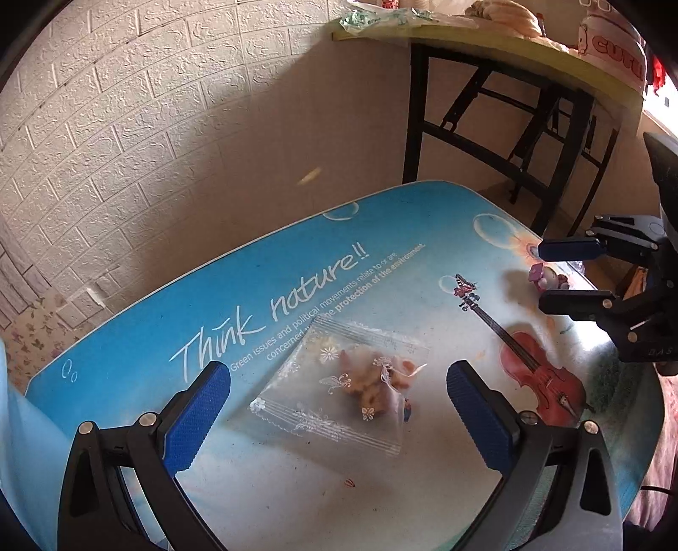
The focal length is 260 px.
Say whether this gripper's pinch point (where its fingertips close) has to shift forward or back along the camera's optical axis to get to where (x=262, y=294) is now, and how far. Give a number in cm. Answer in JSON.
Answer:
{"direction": "forward", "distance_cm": 3.7}

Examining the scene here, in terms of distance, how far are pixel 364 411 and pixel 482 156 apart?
522mm

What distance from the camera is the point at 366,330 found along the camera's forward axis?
146 millimetres

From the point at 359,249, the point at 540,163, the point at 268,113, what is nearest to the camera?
the point at 359,249

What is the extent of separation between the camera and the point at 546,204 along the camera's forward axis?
0.334 m

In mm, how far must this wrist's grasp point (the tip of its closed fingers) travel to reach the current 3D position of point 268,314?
54

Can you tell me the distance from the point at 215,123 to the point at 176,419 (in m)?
0.558

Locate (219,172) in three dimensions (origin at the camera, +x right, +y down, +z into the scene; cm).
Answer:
(-26.7, -25.8, 50.0)

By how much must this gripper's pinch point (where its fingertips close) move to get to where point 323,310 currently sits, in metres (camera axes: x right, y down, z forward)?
(-0.009, -0.021, 0.026)

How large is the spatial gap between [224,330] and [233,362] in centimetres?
2.4

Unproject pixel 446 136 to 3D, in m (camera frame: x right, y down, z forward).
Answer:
(0.240, -0.336, 0.471)

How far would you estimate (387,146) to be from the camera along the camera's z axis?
671mm

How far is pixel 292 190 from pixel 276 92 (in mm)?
263

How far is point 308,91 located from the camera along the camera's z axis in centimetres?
46.0

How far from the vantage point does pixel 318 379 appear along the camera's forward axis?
5.04 inches

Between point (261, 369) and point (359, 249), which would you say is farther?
point (359, 249)

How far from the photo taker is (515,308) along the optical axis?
145 millimetres

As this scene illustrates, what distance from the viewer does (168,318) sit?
15.9 centimetres

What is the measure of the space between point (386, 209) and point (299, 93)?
1.478 feet

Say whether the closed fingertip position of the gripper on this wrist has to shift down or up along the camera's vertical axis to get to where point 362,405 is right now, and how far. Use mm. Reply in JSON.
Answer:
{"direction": "down", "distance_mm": 23}

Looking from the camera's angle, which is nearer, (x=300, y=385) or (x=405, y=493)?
(x=405, y=493)

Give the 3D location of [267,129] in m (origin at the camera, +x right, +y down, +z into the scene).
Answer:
(-0.158, -0.351, 0.487)

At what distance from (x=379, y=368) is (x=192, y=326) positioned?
12.2cm

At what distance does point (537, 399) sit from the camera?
0.344 feet

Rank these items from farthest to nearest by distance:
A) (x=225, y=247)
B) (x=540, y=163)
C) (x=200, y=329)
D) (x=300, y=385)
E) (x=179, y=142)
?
(x=540, y=163) > (x=225, y=247) > (x=179, y=142) > (x=200, y=329) > (x=300, y=385)

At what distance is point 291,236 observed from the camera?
204 millimetres
